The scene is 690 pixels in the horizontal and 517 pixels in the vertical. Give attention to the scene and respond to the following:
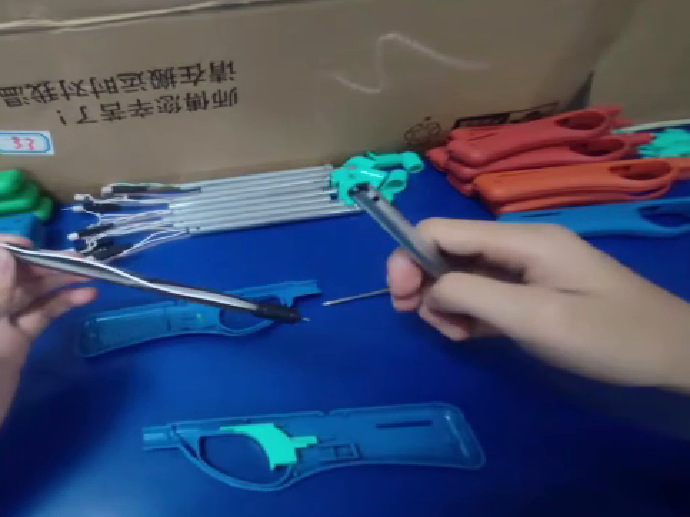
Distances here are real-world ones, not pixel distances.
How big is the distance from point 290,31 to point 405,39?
80mm

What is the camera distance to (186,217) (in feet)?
1.089

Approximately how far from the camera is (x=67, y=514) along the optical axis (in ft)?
0.610

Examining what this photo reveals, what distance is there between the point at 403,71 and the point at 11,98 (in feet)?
0.892

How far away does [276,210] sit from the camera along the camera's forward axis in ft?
1.141

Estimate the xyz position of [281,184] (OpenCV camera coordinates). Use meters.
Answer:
(-0.053, -0.081, 0.376)

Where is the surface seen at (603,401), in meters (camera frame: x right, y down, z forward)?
(0.121, 0.094, 0.278)

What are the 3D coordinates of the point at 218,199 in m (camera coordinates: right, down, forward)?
(-0.100, -0.062, 0.352)

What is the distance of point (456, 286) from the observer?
0.191m

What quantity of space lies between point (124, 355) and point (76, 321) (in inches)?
1.69

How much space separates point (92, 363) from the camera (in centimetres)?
23.4

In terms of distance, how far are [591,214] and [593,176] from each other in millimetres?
35

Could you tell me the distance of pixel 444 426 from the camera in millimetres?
240

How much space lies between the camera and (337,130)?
0.376 meters

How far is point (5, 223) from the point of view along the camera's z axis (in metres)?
0.271

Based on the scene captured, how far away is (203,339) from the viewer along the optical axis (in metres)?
0.258
